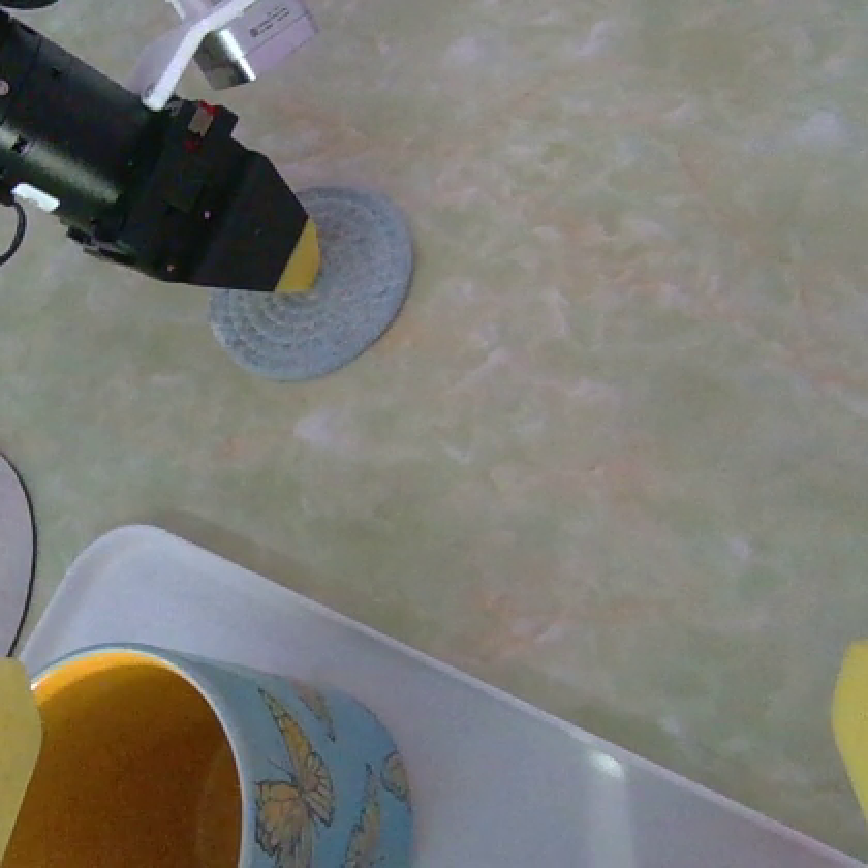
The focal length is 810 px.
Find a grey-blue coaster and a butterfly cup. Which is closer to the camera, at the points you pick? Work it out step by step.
Grey-blue coaster: pixel (286, 335), depth ≈ 37.3 cm
Butterfly cup: pixel (180, 759), depth ≈ 27.2 cm
Compare the depths: 27.2 < 37.3
Closer: butterfly cup
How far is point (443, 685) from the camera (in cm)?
28.2
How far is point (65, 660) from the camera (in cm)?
20.4
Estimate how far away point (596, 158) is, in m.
0.367
